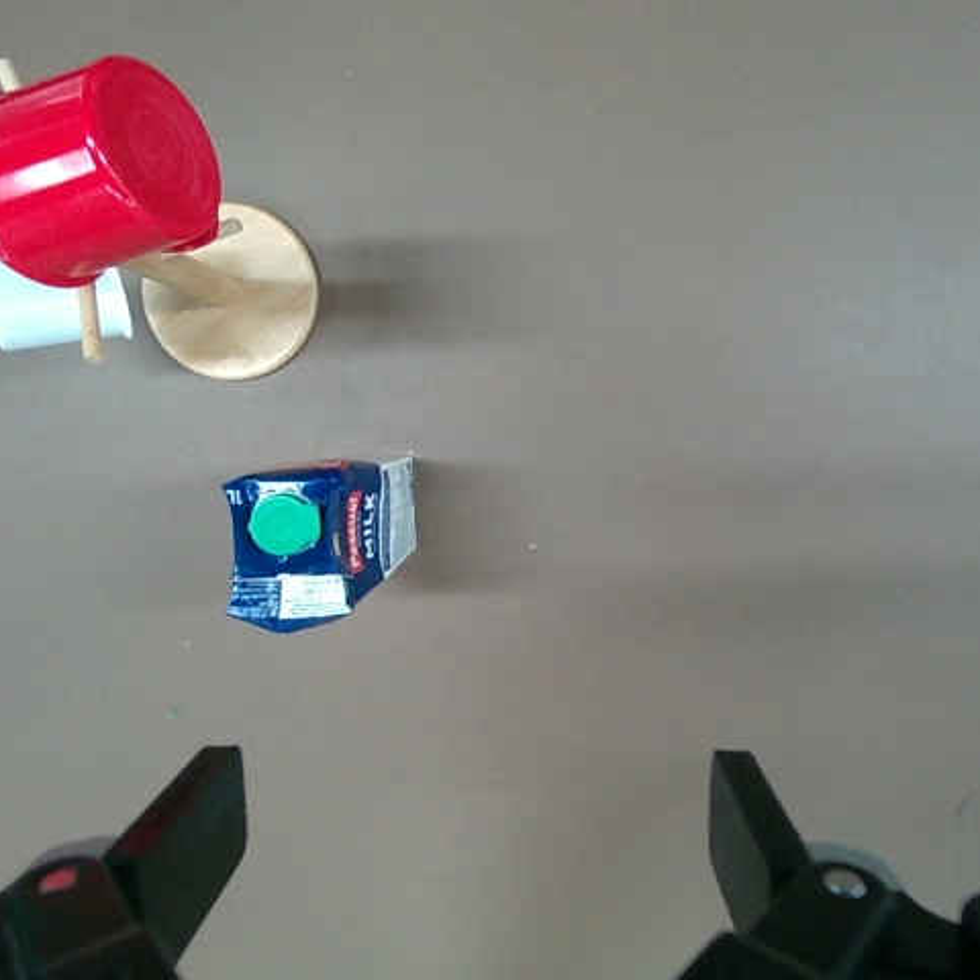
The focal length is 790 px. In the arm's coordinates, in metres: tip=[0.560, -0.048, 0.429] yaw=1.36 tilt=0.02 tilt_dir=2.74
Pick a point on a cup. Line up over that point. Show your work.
Cup: pixel (33, 315)
Where the gripper would land: (512, 540)
Gap right in the picture ≈ -0.247 m
Gap up in the picture ≈ 0.147 m
Picture right, in the arm's axes = (cos(yaw), sin(yaw)) = (cos(1.36), sin(1.36)) = (0.209, 0.978)
Picture up, in the arm's axes = (-sin(yaw), cos(yaw)) = (-0.978, 0.209)
Move = gap right × picture right + gap up × picture up = -0.247 × (0.209, 0.978) + 0.147 × (-0.978, 0.209) = (-0.195, -0.211) m
Goal = tip + move = (0.560, -0.048) + (-0.195, -0.211) = (0.365, -0.259) m
Length of the move = √((-0.195)² + (-0.211)²) = 0.287 m
Lined up before the move (within 0.02 m)? 0.287 ≥ 0.02, so no
